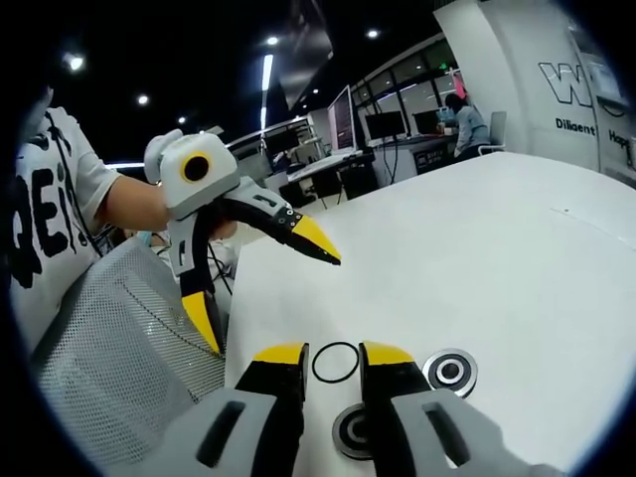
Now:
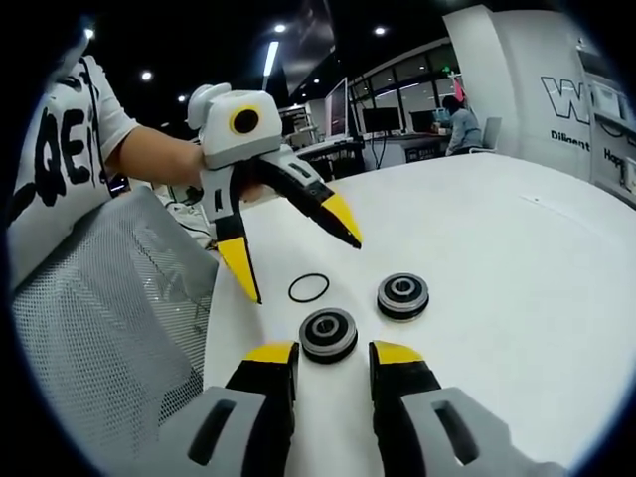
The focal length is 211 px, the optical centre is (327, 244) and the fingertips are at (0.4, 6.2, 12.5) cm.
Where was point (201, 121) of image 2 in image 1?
[156, 175]
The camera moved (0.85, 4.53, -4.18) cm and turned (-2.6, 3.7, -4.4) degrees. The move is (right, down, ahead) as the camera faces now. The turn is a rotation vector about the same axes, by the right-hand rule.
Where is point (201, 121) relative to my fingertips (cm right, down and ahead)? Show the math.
Same point in image 1: (156, 175)
Lens distortion: too large to triangulate
Depth ≈ 13.7 cm
Right of the camera ≈ -11.2 cm
Down from the camera ≈ -10.8 cm
Offset = (right, down, depth) - fingertips = (-11.2, -10.8, 13.7) - (0.4, 6.2, 12.5) = (-11.6, -17.0, 1.2) cm
Is that point where the fingertips would close? no
